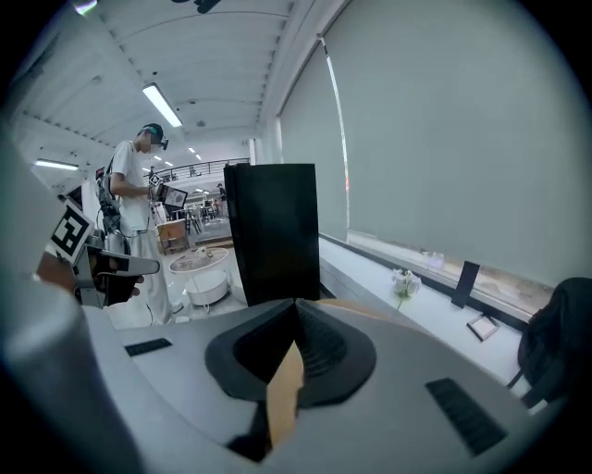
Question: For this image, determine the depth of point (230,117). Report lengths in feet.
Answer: 7.9

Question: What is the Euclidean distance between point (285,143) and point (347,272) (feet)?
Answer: 7.5

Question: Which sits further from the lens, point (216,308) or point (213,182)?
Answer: point (213,182)

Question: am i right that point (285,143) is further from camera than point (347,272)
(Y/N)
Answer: Y

